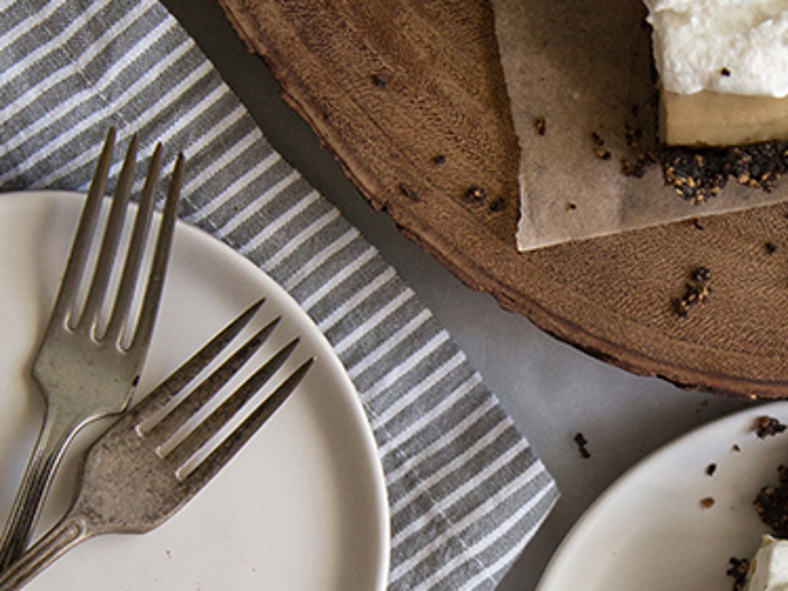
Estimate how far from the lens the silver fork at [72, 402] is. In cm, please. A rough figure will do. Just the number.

37

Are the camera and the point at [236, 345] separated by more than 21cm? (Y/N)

Y

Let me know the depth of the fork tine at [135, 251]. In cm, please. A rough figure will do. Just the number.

37

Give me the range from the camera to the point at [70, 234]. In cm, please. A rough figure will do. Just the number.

37

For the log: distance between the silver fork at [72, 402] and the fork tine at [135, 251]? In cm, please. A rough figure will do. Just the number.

4

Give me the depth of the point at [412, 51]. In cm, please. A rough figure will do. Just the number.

37

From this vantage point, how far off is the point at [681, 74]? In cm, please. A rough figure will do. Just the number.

35

